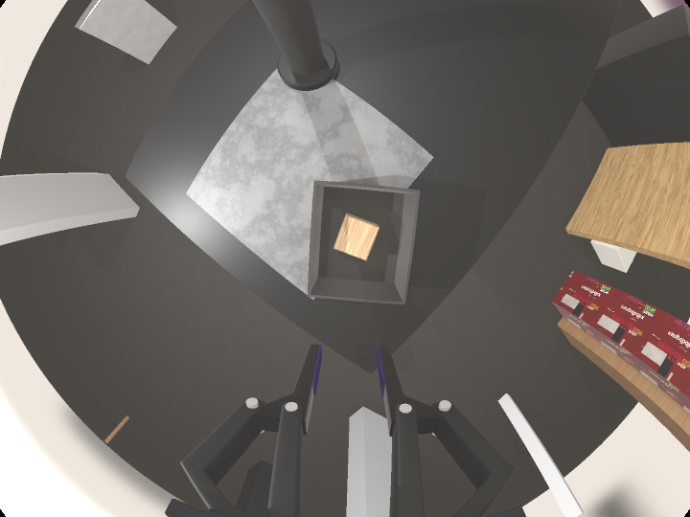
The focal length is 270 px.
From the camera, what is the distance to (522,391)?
1440 millimetres

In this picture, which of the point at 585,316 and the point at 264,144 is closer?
the point at 264,144

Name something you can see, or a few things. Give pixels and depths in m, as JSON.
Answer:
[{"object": "bin", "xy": [385, 252], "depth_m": 0.386}, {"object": "cube", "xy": [356, 236], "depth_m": 0.335}]

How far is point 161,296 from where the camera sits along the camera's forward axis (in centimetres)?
135.4

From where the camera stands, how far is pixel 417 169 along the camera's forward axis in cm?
36.0

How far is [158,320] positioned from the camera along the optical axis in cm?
139.5

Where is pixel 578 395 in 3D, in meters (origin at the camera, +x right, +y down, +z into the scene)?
(2.071, 1.221, 1.475)

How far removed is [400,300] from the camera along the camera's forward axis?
32.7cm

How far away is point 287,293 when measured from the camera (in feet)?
1.346

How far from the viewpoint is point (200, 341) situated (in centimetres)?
141.0

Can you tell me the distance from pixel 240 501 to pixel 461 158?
8.116 ft

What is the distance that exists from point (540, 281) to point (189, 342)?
2.171 metres

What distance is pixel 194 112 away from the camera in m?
0.347

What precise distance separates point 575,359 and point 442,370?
1.196 meters

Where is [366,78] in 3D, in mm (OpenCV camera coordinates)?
(32, -269, 332)

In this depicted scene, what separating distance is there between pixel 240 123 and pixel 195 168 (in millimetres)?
105

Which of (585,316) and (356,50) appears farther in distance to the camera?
(585,316)

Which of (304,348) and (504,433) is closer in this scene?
(304,348)
